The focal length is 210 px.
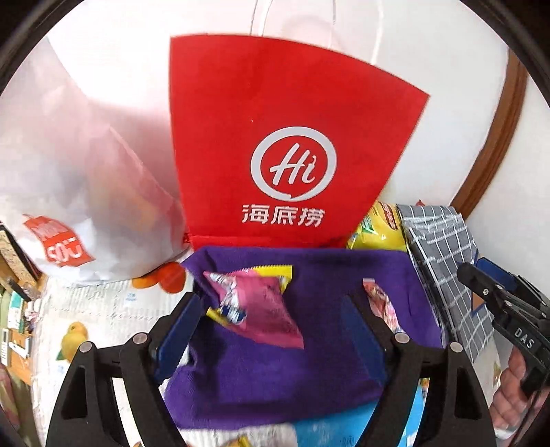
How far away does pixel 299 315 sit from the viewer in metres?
0.25

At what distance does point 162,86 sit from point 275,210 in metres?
0.22

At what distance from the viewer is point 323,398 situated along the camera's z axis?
0.602 ft

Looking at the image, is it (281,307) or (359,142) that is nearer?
(359,142)

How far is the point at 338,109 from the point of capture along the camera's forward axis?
0.15 m

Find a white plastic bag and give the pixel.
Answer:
(79, 193)

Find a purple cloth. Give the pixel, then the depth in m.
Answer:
(275,371), 0.204 m

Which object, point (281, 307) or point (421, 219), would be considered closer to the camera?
point (281, 307)

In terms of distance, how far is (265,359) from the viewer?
8.38 inches

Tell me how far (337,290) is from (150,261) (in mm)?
258

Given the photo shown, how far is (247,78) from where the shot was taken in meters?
0.12

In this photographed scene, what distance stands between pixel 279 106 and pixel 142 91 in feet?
0.66

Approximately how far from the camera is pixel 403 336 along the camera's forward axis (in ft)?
0.22

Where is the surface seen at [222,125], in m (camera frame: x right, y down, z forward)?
(-0.040, -0.092, 0.152)

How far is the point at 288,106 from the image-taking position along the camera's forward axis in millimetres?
145

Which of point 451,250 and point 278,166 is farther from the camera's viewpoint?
point 451,250

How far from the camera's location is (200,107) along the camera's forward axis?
135 mm

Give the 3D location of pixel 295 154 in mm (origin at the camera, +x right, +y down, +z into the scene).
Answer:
(22, -77, 182)

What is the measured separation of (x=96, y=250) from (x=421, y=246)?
1.475ft
